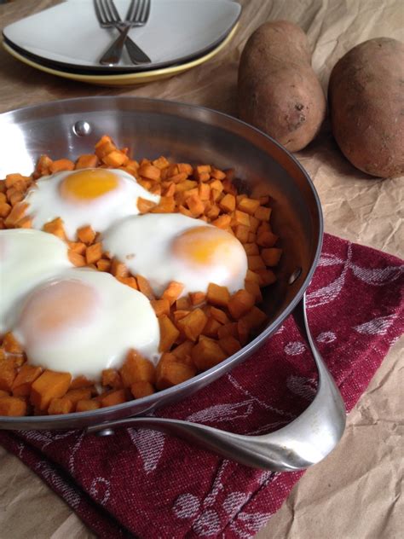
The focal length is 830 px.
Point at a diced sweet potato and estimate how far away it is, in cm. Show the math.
Position in the image: (49, 388)
Endpoints: (31, 402), (68, 373)
Apparent size = sqrt((68 - 31)**2 + (402 - 373)**2) = 47 px
Physical size ~ 2.8 cm
Depth = focal length * physical size / apparent size = 830 * 2.8 / 47 = 49.4 cm
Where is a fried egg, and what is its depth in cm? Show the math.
Position in the image: (86, 323)
Endpoints: (16, 323), (158, 323)
Apparent size = 158 - 16 = 142 px
Physical size ~ 8.7 cm
Depth = focal length * physical size / apparent size = 830 * 8.7 / 142 = 50.9 cm
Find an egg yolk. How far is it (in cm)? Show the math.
Position in the image: (58, 310)
Endpoints: (20, 329), (96, 292)
Apparent size = sqrt((96 - 20)**2 + (329 - 292)**2) = 85 px
Physical size ~ 5.2 cm
Depth = focal length * physical size / apparent size = 830 * 5.2 / 85 = 50.8 cm
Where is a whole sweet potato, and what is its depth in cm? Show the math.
Position in the image: (280, 85)
Endpoints: (267, 22), (294, 150)
Apparent size = sqrt((294 - 267)**2 + (150 - 22)**2) = 131 px
Physical size ~ 11.2 cm
Depth = focal length * physical size / apparent size = 830 * 11.2 / 131 = 71.0 cm
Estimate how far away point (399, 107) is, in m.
0.67
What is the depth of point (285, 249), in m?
0.59
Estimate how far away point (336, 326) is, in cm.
55.9
